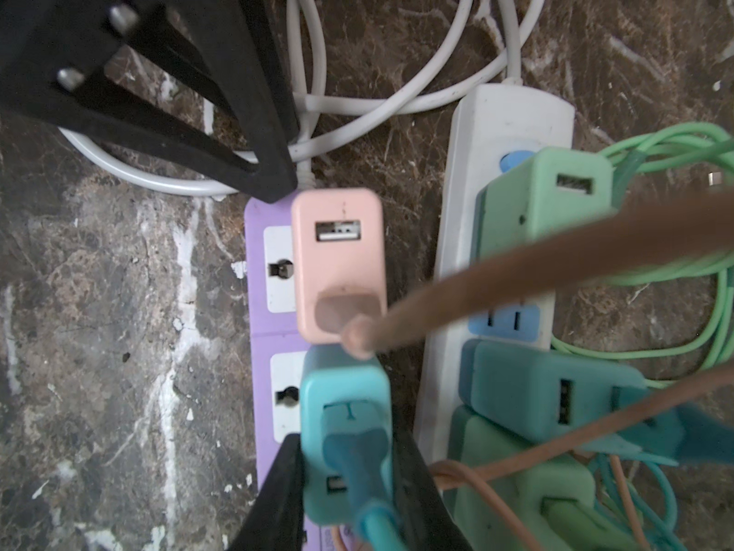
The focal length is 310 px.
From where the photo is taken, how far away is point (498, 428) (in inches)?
4.47

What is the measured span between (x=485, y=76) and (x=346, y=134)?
8.9cm

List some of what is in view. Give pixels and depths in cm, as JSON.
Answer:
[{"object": "pink charger", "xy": [338, 258], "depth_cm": 8.4}, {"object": "purple power strip", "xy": [259, 295], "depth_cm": 12.5}, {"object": "teal plug", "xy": [340, 419], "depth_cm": 8.0}]

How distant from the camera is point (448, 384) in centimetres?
13.9

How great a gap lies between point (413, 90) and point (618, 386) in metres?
0.137

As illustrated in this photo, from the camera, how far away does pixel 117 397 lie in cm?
14.2

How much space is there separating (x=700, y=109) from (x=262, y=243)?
27.2 centimetres

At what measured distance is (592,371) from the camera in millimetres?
99

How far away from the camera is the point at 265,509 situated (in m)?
0.062

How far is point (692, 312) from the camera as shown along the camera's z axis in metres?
0.196

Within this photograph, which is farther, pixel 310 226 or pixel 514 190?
pixel 514 190

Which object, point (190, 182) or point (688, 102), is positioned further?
point (688, 102)

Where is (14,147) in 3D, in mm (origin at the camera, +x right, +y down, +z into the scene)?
(-170, -58, 137)

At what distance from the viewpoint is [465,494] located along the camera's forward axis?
11.8 centimetres

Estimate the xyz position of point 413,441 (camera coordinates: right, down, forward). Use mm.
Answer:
(12, 42, 84)

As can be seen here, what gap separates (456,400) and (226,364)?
0.110 metres

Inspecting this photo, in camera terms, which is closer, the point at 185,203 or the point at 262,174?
the point at 262,174

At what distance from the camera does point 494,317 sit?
14.4cm
